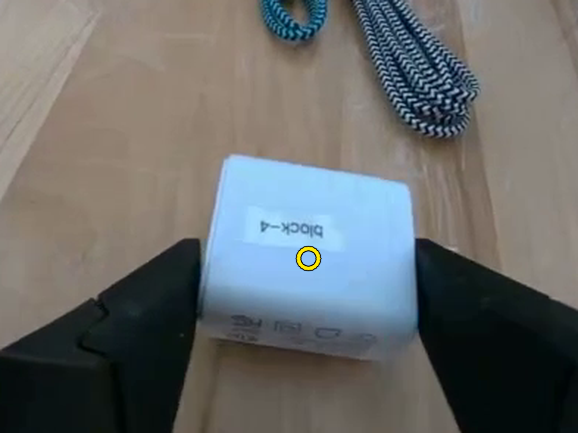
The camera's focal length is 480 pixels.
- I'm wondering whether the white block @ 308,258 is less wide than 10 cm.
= Yes.
